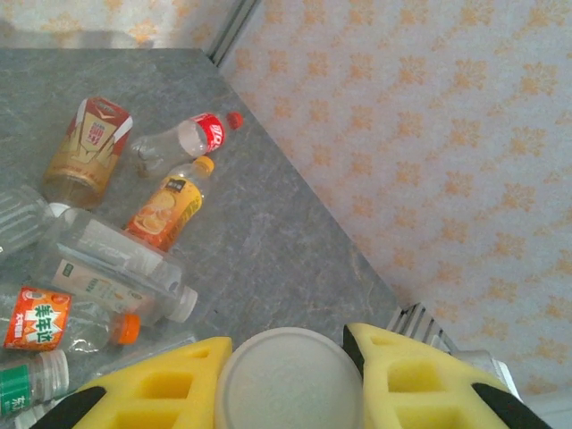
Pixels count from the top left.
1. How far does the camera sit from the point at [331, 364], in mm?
72
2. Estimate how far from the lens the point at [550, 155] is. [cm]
54.7
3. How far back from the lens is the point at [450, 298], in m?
0.729
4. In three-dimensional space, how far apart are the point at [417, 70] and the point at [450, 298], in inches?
18.0
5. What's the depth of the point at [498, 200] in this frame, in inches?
24.1
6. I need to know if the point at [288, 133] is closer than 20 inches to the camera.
No.
